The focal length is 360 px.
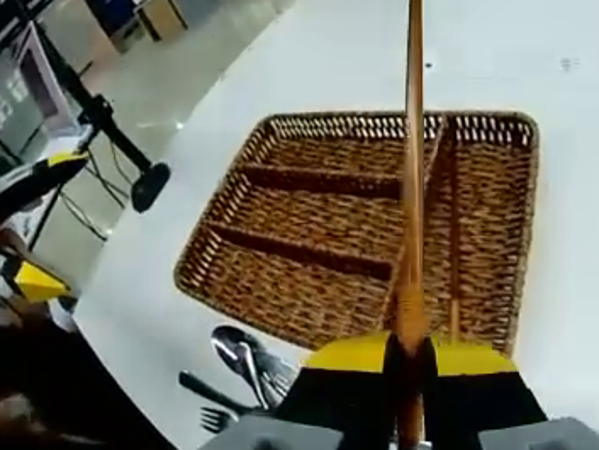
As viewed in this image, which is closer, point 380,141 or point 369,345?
point 369,345

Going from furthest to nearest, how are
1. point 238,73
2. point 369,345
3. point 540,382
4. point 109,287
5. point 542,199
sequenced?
point 238,73
point 109,287
point 542,199
point 540,382
point 369,345

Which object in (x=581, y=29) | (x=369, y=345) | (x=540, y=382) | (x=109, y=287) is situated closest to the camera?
(x=369, y=345)

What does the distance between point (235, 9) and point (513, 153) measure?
4769mm

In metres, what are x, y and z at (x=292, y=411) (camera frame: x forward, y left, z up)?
(0.075, 0.004, -0.043)

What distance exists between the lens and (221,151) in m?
0.583

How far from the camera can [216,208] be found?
44.0cm

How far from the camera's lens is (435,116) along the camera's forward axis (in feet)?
1.110

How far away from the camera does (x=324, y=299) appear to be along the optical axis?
1.123 ft

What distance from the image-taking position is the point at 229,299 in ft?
1.329

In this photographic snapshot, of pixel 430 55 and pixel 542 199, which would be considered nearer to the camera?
pixel 542 199

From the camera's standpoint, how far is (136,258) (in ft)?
1.818

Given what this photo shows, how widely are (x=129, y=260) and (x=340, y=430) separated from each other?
578mm

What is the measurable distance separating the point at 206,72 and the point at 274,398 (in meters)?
3.357

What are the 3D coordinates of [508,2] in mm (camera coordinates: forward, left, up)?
(456, -341, 389)

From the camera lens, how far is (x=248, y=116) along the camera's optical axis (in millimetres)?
605

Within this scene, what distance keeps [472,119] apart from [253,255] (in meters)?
0.283

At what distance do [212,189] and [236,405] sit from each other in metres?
0.315

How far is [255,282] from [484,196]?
0.258 metres

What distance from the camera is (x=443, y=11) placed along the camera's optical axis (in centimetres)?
52.0

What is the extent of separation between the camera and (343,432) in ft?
0.220

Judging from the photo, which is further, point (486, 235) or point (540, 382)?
point (486, 235)

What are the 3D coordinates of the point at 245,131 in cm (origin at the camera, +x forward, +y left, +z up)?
(58.1, 9.5, 15.0)
